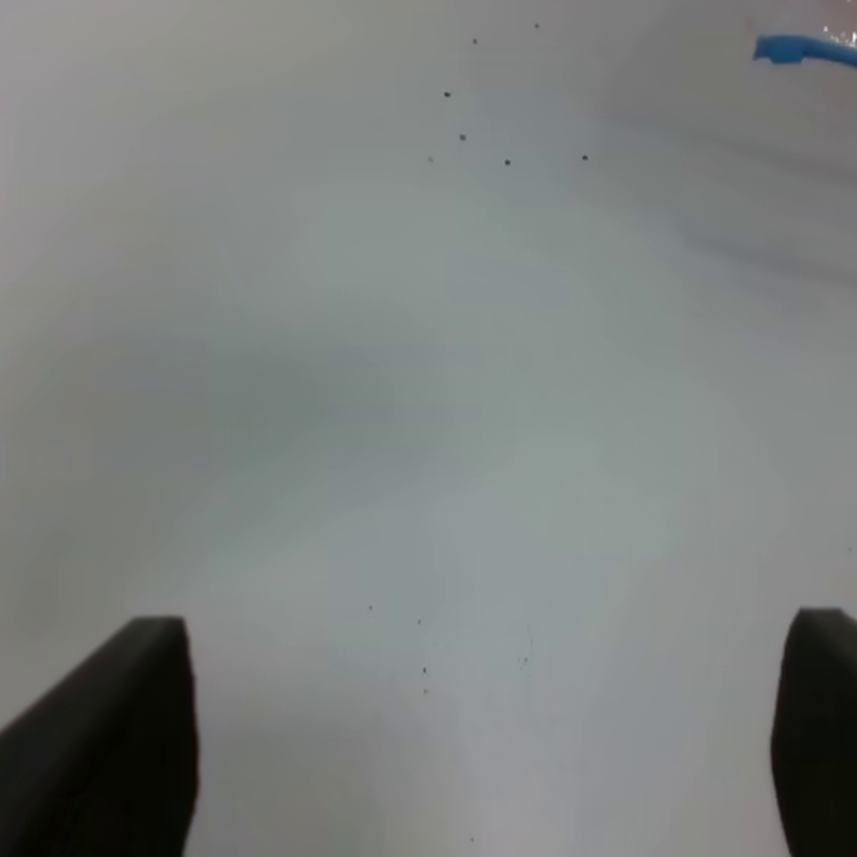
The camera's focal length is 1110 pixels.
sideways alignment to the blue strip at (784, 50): right: 14.4 centimetres
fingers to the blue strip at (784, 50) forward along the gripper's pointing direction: 42.1 centimetres
